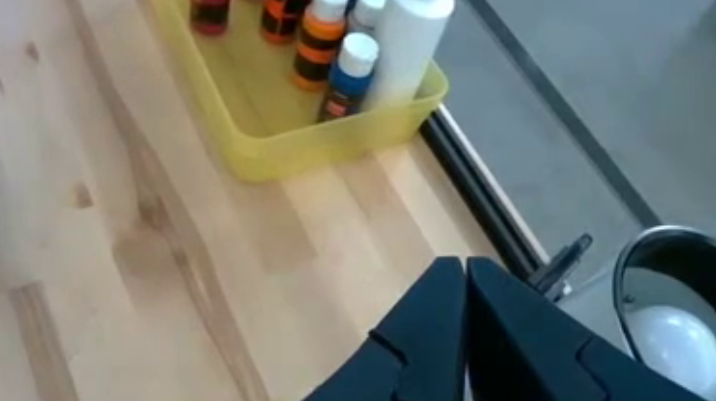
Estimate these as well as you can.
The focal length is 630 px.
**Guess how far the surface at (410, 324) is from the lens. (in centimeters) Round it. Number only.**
8

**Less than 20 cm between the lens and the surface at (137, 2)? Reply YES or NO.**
NO

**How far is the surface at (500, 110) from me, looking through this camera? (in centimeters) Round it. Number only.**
184

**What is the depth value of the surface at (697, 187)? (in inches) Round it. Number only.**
74

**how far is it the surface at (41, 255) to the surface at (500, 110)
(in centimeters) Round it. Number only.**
157

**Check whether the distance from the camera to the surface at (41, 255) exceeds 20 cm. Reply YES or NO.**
YES

